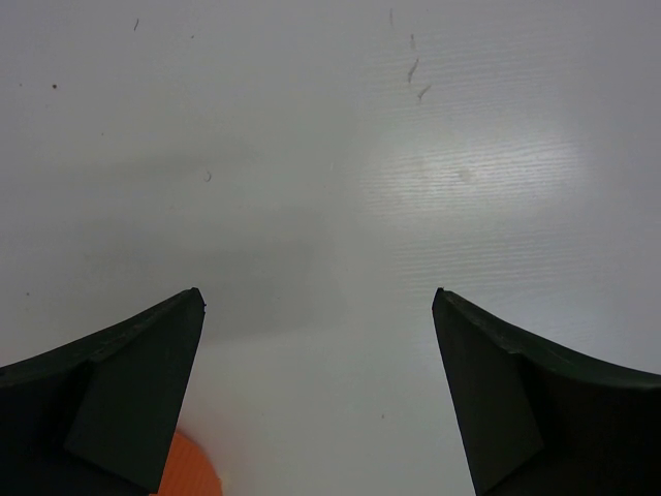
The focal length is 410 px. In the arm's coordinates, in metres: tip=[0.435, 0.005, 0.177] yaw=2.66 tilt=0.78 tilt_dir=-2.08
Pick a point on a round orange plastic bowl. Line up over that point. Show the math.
Round orange plastic bowl: at (189, 475)
Where the gripper would land: (318, 253)
Offset right in the image ≈ -0.093 m
Offset up in the image ≈ -0.154 m
Image right, in the arm's axes = (cos(yaw), sin(yaw)) = (cos(2.66), sin(2.66)) = (-0.886, 0.463)
Image up, in the arm's axes = (-sin(yaw), cos(yaw)) = (-0.463, -0.886)
Move = offset right · image right + offset up · image up = -0.093 · (-0.886, 0.463) + (-0.154) · (-0.463, -0.886) = (0.154, 0.093) m
Goal = tip + move = (0.435, 0.005) + (0.154, 0.093) = (0.589, 0.098) m
Distance to move = √(0.154² + 0.093²) = 0.180 m
Lined up before moving (within 0.02 m)? 0.180 ≥ 0.02, so no
